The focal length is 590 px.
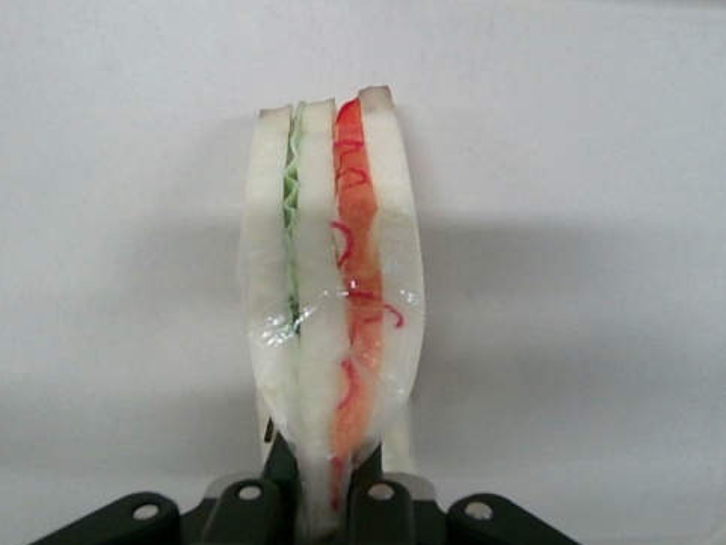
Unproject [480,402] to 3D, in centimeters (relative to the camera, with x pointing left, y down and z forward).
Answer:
(-5.1, 5.6, 25.5)

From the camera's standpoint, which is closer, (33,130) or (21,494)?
(33,130)

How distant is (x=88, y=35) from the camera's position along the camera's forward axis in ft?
0.679

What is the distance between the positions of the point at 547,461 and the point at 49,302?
0.221 metres

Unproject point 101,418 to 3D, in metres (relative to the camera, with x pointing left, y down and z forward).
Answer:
(0.106, 0.060, 0.242)

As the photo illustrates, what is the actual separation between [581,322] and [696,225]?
0.063 meters

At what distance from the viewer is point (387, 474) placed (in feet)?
0.422

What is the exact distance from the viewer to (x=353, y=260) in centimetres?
14.9

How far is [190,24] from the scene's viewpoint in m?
0.209

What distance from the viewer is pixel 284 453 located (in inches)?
5.34

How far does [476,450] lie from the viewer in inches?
10.24

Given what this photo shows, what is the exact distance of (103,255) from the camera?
0.226 m

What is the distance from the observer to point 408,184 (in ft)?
0.522

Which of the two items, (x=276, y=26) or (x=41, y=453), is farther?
(x=41, y=453)

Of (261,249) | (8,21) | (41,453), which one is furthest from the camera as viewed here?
(41,453)

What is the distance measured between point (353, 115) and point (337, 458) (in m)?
0.104

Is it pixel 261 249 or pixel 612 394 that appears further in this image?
pixel 612 394

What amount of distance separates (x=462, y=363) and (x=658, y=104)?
5.19 inches

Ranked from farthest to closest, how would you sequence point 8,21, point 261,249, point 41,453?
point 41,453 → point 8,21 → point 261,249

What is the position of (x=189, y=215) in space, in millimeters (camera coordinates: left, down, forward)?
(66, -22, 225)

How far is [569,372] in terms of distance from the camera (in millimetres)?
255

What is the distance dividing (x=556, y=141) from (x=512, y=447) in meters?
0.135

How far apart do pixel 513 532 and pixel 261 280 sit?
0.268ft
